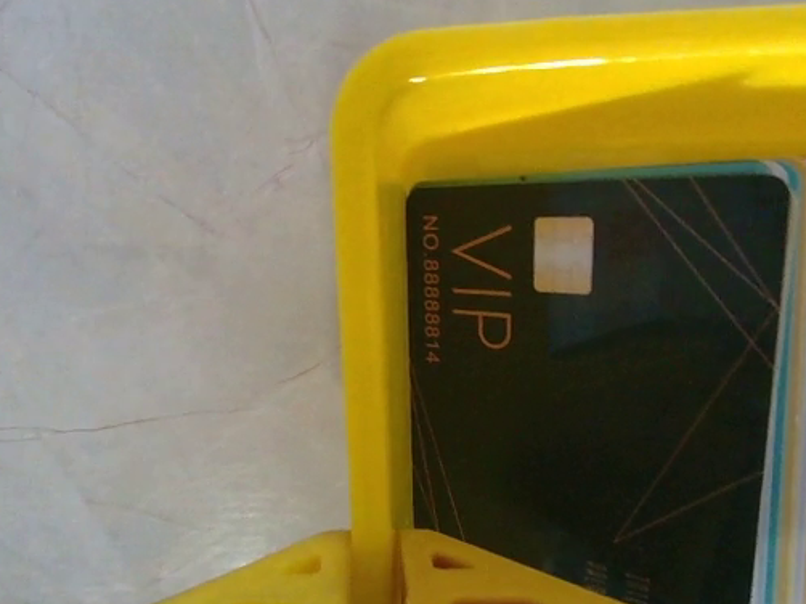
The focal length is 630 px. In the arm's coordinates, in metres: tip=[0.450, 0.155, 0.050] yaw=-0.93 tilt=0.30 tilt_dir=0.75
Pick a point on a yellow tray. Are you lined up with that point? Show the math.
Yellow tray: at (569, 93)
Spot straight below the gripper: (377, 566)
Error right in the picture ≈ 0.032 m
Error up in the picture ≈ 0.071 m
Picture right, in the arm's axes = (cos(yaw), sin(yaw)) = (cos(-0.93), sin(-0.93)) = (0.598, -0.802)
Picture up, in the arm's axes = (-sin(yaw), cos(yaw)) = (0.802, 0.598)
Move = error right × picture right + error up × picture up = 0.032 × (0.598, -0.802) + 0.071 × (0.802, 0.598) = (0.076, 0.017) m
New position = tip + move = (0.450, 0.155) + (0.076, 0.017) = (0.526, 0.172) m
Distance to move = √(0.076² + 0.017²) = 0.078 m
Lined up (within 0.02 m)? 0.078 ≥ 0.02, so no
